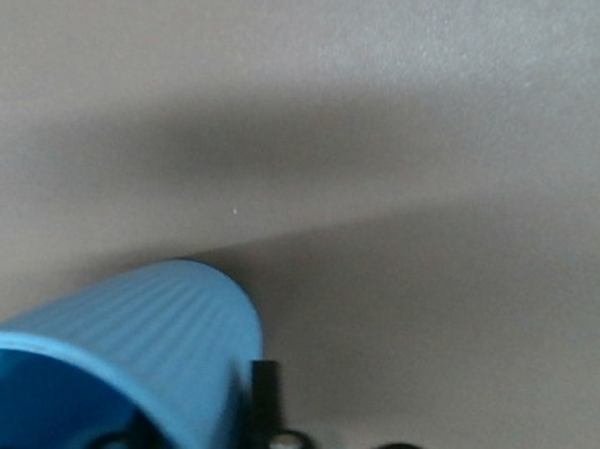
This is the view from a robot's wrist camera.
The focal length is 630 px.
the spot at pixel <107, 367> depth value ... 117 mm
lens-to-spot at pixel <179, 149> distance ... 211 mm
depth reading for the spot at pixel <537, 224> ... 204 mm
Distance (the spot at pixel <537, 224>, the spot at pixel <179, 149>) ... 119 mm
closer: the spot at pixel <235, 337> or the spot at pixel <218, 279> ... The spot at pixel <235, 337>
the spot at pixel <295, 114> depth from viewpoint ... 205 mm
